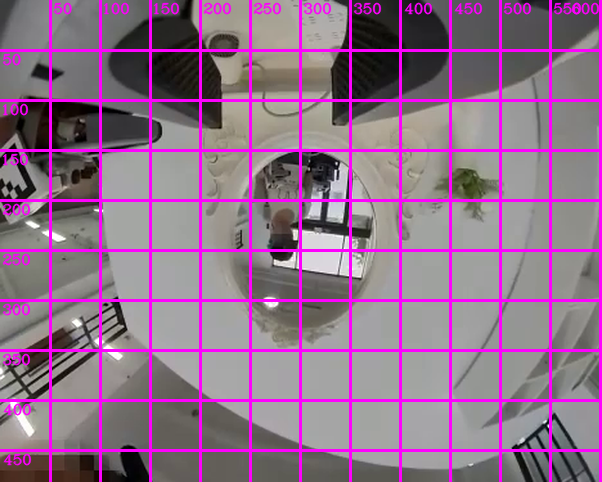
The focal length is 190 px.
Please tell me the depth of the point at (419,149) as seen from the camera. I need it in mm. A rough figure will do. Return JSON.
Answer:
{"estimate_mm": 457}
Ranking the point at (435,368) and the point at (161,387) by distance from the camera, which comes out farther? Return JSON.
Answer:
{"estimate": "point at (161,387)"}
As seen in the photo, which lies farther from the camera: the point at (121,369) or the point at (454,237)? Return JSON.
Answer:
{"estimate": "point at (121,369)"}
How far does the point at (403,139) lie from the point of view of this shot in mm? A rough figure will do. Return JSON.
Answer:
{"estimate_mm": 456}
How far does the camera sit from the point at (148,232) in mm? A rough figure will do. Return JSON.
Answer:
{"estimate_mm": 670}
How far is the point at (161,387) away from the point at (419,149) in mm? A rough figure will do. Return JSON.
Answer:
{"estimate_mm": 5410}
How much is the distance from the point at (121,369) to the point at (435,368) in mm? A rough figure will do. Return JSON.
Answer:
{"estimate_mm": 5237}
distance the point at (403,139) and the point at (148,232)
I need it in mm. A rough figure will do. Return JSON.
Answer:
{"estimate_mm": 973}
